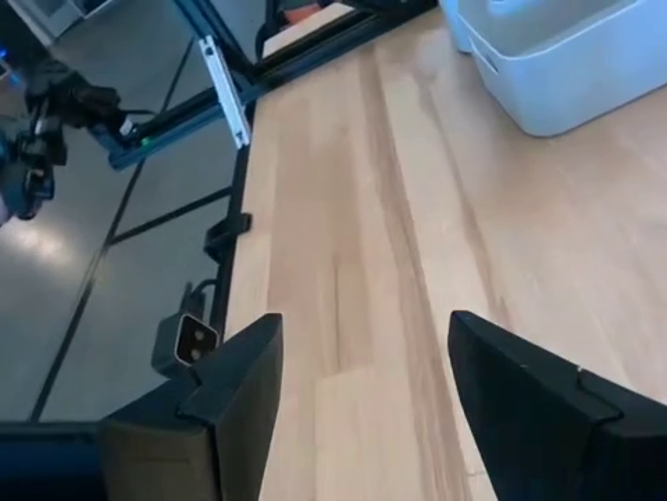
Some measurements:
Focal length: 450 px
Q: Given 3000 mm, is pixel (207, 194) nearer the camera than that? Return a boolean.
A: True
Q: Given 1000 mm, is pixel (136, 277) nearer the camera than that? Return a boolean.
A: False
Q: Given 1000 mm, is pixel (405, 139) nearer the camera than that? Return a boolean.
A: True
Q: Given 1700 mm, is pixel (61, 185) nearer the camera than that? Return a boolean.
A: False
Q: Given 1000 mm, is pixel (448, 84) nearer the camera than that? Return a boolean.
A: True
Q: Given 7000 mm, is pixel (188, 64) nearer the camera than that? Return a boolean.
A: True
